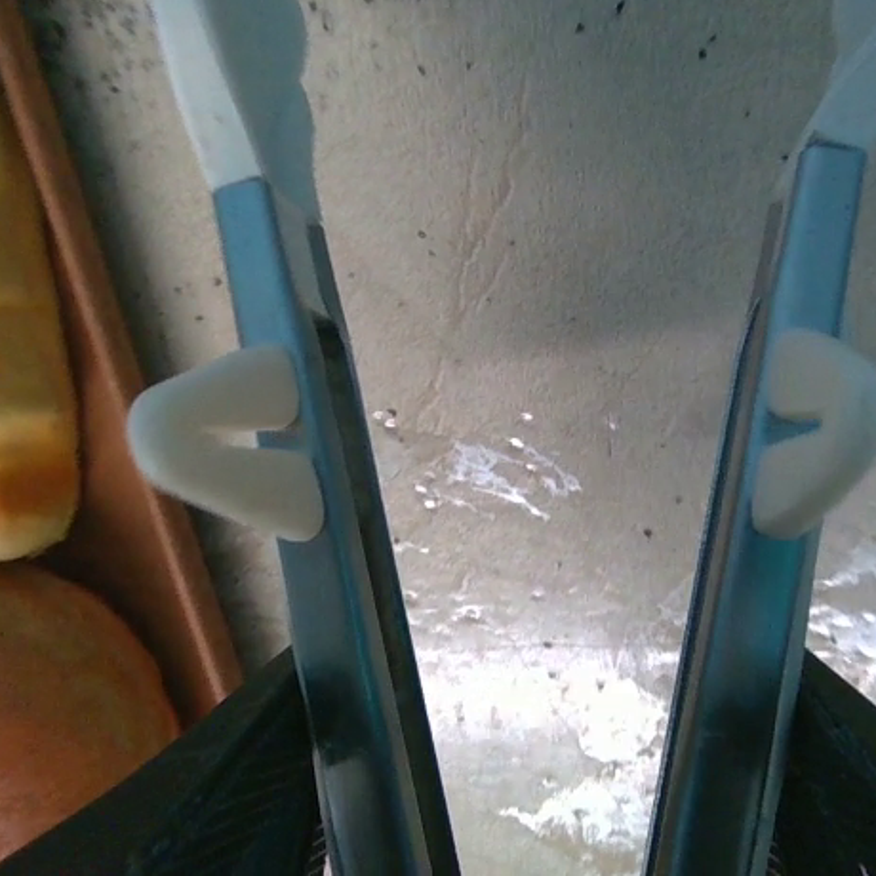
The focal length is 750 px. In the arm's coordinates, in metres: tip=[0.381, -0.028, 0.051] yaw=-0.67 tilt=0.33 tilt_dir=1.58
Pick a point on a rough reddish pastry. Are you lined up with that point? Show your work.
Rough reddish pastry: pixel (46, 705)
Where the gripper would land: (594, 537)
Gap right in the image ≈ -0.097 m
Gap up in the image ≈ -0.029 m
Image right, in the arm's axes = (cos(yaw), sin(yaw)) = (cos(-0.67), sin(-0.67)) = (0.784, -0.621)
Image up, in the arm's axes = (-sin(yaw), cos(yaw)) = (0.621, 0.784)
Move = gap right × image right + gap up × image up = -0.097 × (0.784, -0.621) + (-0.029) × (0.621, 0.784) = (-0.094, 0.038) m
New position = tip + move = (0.381, -0.028) + (-0.094, 0.038) = (0.287, 0.010) m
Distance to move = √((-0.094)² + 0.038²) = 0.101 m
Lined up (within 0.02 m)? 0.101 ≥ 0.02, so no
